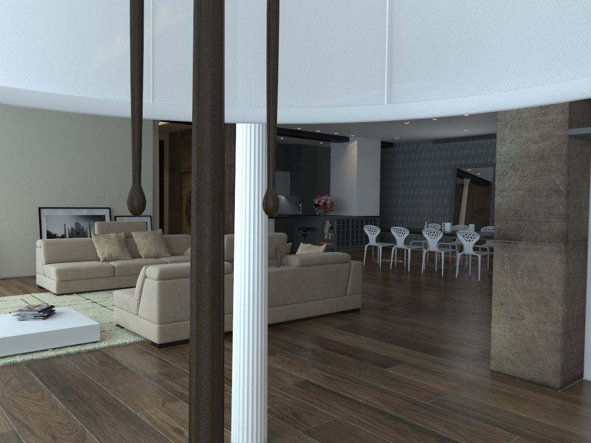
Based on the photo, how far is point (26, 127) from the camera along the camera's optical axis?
326 inches

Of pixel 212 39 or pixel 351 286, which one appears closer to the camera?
pixel 212 39

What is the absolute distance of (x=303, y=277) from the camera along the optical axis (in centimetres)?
538

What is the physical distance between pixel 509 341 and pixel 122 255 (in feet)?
18.2

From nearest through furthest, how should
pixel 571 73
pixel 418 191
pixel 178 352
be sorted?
pixel 571 73 < pixel 178 352 < pixel 418 191

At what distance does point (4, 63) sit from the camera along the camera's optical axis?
1.64ft

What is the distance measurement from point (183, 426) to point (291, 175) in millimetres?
12780

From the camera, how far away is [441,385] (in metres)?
3.58

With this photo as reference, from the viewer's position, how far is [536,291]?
360cm

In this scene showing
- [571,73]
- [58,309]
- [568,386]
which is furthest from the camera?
[58,309]

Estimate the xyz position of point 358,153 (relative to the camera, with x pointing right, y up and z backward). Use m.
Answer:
(1.64, 1.79, -13.38)

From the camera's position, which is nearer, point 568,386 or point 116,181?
point 568,386

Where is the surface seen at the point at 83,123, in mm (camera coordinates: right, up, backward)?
(-3664, 1695, -8866)

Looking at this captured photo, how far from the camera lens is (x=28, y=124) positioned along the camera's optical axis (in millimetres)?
8306

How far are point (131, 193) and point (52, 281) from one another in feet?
23.6

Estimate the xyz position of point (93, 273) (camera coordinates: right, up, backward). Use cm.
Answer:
(-272, -70, -688)

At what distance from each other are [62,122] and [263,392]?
24.7 feet

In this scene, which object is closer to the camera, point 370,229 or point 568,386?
point 568,386

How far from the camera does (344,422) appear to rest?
2956 millimetres

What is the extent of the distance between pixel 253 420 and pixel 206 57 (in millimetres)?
2623

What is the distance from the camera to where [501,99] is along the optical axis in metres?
0.49

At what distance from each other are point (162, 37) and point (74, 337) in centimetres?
431

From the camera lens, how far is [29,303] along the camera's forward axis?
20.2 ft
